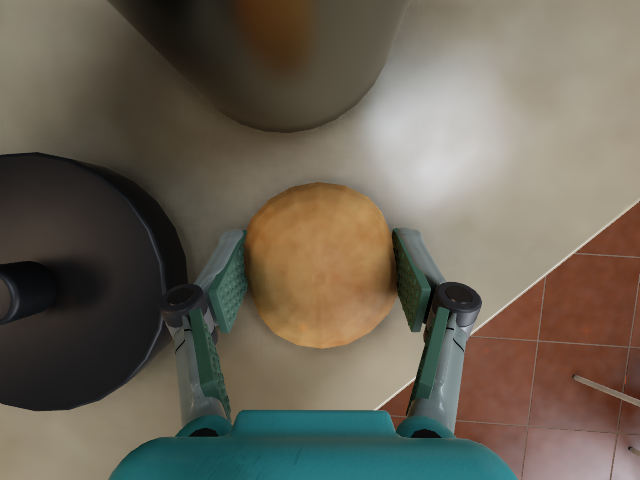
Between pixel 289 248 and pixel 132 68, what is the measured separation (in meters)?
0.132

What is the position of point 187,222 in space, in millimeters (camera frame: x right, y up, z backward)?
(-72, 10, -151)

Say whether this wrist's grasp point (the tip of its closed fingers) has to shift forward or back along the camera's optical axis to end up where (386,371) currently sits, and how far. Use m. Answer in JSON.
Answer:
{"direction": "forward", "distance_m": 0.018}

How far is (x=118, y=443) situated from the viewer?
0.529 ft

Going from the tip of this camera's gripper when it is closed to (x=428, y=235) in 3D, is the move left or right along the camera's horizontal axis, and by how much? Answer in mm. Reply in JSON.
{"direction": "right", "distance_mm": 58}

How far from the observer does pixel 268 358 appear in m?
0.156

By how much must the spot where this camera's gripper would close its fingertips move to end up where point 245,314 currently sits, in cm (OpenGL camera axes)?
(-4.2, -3.2, -1.8)

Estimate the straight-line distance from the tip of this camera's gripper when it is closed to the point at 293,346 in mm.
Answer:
56

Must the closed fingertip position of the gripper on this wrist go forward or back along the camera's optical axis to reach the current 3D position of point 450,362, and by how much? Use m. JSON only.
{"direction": "back", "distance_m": 0.055}

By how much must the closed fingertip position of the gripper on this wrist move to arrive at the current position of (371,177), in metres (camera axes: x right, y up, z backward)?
(0.027, 0.043, -0.011)

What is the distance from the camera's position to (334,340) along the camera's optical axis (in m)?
0.126

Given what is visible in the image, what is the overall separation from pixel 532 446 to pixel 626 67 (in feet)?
5.685

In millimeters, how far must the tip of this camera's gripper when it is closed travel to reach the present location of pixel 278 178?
49

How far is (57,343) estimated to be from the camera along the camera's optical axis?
0.126 m

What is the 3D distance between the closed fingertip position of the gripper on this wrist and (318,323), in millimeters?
32

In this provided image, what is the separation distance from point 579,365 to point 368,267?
66.46 inches

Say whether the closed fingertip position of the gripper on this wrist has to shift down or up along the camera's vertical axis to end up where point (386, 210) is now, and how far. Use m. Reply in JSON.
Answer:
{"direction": "up", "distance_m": 0.025}

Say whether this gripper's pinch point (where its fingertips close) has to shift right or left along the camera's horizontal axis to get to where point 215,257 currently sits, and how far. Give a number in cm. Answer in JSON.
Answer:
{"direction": "left", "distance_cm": 4.5}

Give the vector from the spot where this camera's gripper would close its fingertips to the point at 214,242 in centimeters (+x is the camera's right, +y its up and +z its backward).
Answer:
(-5.8, 0.8, -1.6)

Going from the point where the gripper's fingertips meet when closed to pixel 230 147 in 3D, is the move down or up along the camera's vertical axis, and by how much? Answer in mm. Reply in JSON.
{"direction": "up", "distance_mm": 59}
